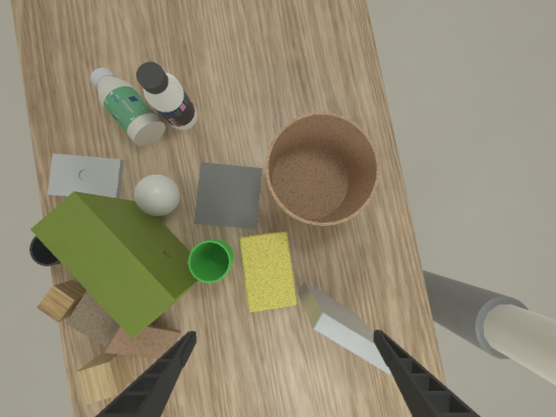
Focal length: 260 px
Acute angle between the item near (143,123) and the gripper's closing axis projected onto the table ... 50 deg
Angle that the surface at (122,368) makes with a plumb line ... 0 deg
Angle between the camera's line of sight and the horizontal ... 86 deg
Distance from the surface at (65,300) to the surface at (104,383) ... 0.12m
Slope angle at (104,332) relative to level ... 0 deg
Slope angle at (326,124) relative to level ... 87 deg
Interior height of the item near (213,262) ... 0.07m
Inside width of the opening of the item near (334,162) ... 0.13m
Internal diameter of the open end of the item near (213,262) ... 0.05m
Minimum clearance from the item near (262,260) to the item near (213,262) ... 0.01m
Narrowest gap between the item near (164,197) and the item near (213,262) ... 0.07m
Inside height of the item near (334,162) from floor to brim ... 0.09m
